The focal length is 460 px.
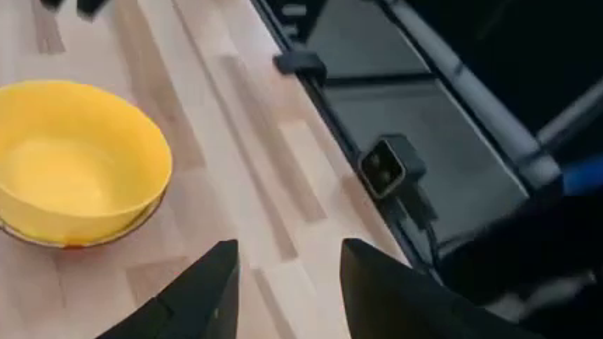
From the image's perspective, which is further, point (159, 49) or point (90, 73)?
point (159, 49)

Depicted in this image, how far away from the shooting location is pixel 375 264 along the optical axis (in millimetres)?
91

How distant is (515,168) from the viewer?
207.3 cm

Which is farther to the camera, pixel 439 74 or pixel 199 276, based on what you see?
pixel 439 74

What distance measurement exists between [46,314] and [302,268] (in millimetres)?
188

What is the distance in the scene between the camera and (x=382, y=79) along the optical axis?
6.936ft

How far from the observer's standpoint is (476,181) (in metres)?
1.919

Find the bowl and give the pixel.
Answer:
(68, 167)

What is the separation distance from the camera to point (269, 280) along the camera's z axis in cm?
34.6

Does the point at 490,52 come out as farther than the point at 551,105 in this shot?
Yes

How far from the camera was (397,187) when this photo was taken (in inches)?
16.03

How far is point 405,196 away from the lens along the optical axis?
40.9 centimetres

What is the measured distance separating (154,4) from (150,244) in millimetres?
296

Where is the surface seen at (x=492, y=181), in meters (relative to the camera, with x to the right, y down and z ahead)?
(0.781, 0.051, 1.959)

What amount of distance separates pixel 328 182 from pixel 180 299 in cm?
36.1

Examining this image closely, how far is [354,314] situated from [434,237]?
327 mm

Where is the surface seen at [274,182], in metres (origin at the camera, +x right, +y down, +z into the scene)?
(-0.025, 0.012, 0.405)

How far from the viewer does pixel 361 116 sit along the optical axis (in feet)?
6.236
